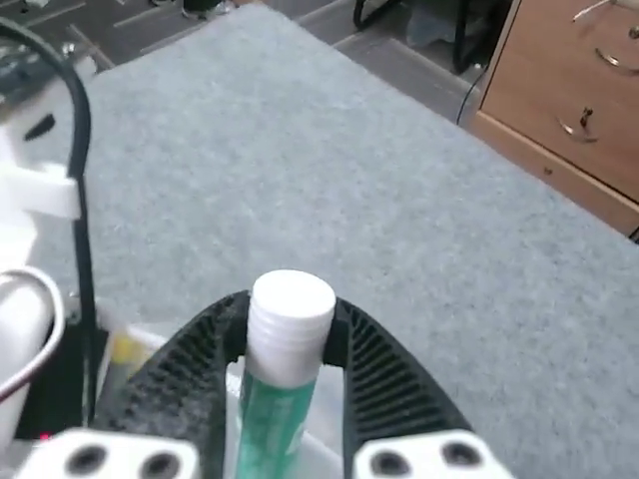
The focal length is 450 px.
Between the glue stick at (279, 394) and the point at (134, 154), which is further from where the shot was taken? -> That would be the point at (134, 154).
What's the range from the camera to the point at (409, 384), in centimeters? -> That's 9.5 centimeters.
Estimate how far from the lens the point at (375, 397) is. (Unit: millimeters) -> Roughly 92 millimeters from the viewpoint.
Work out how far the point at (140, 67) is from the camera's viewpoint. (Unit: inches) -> Somewhere near 20.7 inches.
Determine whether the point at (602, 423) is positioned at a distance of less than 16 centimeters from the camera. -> No
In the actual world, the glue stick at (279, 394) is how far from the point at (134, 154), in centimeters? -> Around 39.9 centimeters, point to point.
